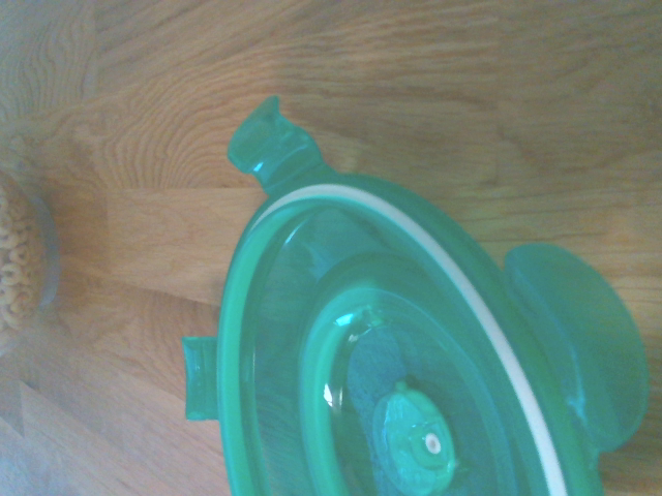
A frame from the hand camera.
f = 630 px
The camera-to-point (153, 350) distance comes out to thirty-two centimetres.
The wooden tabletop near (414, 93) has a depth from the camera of eighteen centimetres.
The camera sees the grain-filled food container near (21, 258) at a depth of thirty-seven centimetres.
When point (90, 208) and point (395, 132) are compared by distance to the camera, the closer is point (395, 132).
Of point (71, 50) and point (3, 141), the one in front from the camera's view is point (71, 50).
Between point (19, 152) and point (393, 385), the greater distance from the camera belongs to point (19, 152).
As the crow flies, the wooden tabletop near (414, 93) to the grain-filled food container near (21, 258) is twenty-eight centimetres.
